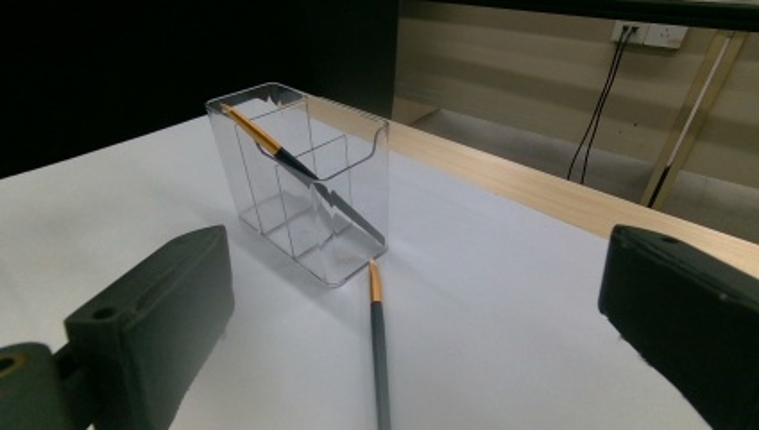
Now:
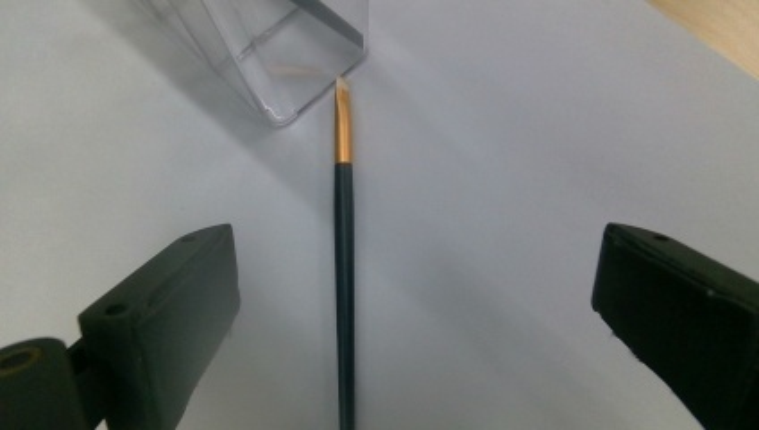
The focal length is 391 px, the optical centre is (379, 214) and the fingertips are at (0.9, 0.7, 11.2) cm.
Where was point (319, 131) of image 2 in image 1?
[359, 289]
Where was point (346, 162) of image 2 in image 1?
[378, 301]
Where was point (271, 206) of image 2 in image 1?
[327, 331]
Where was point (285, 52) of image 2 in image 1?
[338, 248]
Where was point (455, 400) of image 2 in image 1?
out of view
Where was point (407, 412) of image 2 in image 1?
out of view
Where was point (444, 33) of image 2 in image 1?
[434, 237]
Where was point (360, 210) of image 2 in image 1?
[389, 331]
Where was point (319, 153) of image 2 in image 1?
[359, 301]
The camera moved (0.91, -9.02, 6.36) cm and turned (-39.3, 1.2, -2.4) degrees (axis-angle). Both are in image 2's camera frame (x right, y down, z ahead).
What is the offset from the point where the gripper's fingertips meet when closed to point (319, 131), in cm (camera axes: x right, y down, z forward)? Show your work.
Match in image 1: (359, 289)
Lens distortion: small
Without the rotation = (359, 289) rotated by (39.3, -1.2, 2.4) degrees = (350, 1)
Disparity in y = 1 - 131 = -130 px
Pixels from centre = 1 - 214 = -213 px
Depth = (focal length × move down - pixels from centre × move ahead) / disparity = (391 × (-9.02) - (-213) × 6.36) / (-130) = (-3526.82 - (-1354.68)) / (-130) = -2172.14 / (-130) = 16.7 cm
Right of the camera = (x - centre x) × depth / focal length = (319 - 379) × 16.7 / 391 = -2.6 cm
Down from the camera = (y - centre y) × depth / focal length = (131 - 214) × 16.7 / 391 = -3.5 cm
From the fingertips = (right, down, depth) - fingertips = (-2.6, -3.5, 16.7) - (0.9, 0.7, 11.2) = (-3.5, -4.2, 5.5) cm
Would the fingertips close on that exact spot? no
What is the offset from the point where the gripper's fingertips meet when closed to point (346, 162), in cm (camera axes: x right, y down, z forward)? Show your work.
Match in image 1: (378, 301)
Lens distortion: small
Without the rotation = (378, 301) rotated by (39.3, -1.2, 2.4) degrees = (371, 17)
Disparity in y = 17 - 162 = -145 px
Pixels from centre = 17 - 214 = -197 px
Depth = (focal length × move down - pixels from centre × move ahead) / disparity = (391 × (-9.02) - (-197) × 6.36) / (-145) = (-3526.82 - (-1252.92)) / (-145) = -2273.9 / (-145) = 15.7 cm
Right of the camera = (x - centre x) × depth / focal length = (346 - 379) × 15.7 / 391 = -1.3 cm
Down from the camera = (y - centre y) × depth / focal length = (162 - 214) × 15.7 / 391 = -2.1 cm
From the fingertips = (right, down, depth) - fingertips = (-1.3, -2.1, 15.7) - (0.9, 0.7, 11.2) = (-2.2, -2.8, 4.5) cm
Would the fingertips close on that exact spot? no
